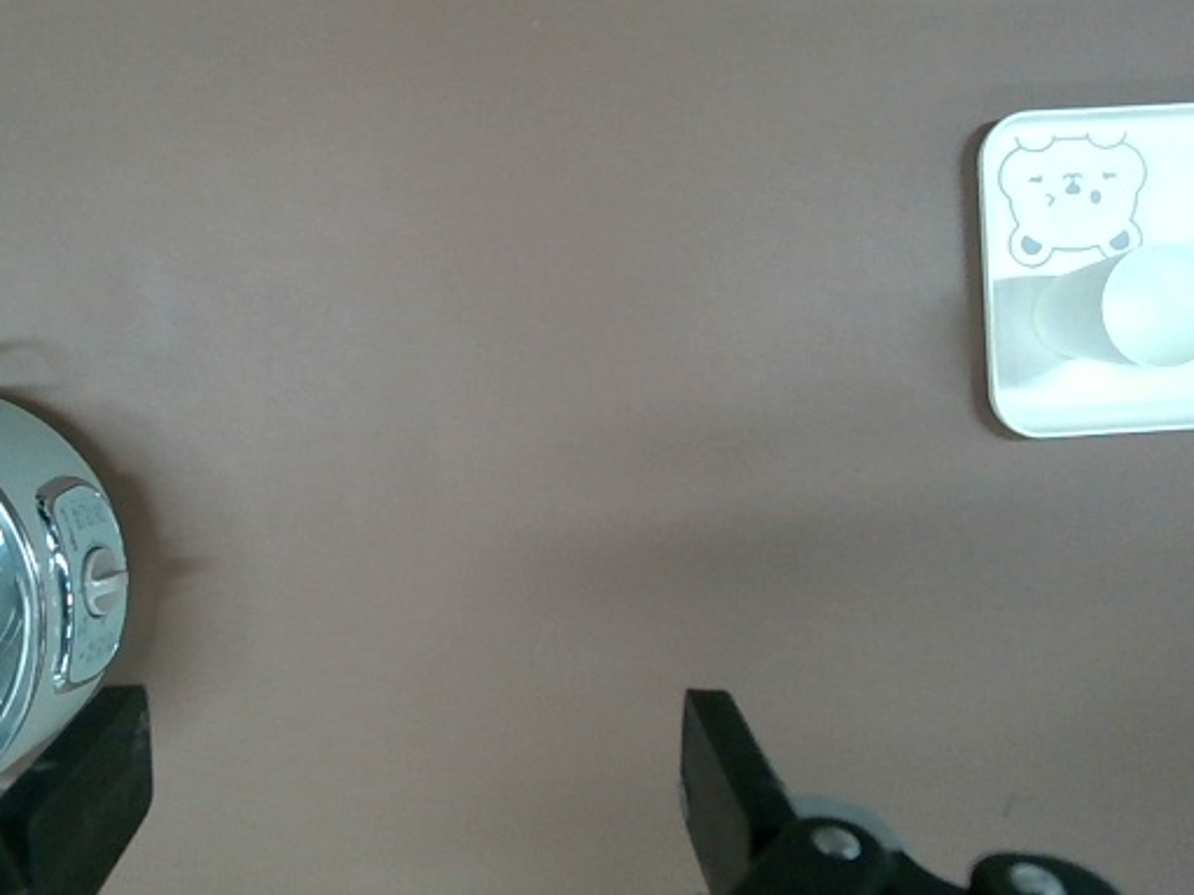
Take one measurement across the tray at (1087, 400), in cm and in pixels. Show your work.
Actual span ≈ 22.3 cm
Opposite edges: (1093, 109), (1106, 434)
Span in pixels = √((1106 - 1093)² + (434 - 109)²) = 325 px
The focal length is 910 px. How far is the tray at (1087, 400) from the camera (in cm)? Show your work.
Distance = focal length · actual span / span in pixels = 910 · 22.3 / 325 = 62.4 cm
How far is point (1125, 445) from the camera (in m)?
0.622
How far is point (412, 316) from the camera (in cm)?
61.3
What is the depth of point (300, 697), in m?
0.615
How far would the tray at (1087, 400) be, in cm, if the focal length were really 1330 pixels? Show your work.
Distance = focal length · actual span / span in pixels = 1330 · 22.3 / 325 = 91.3 cm
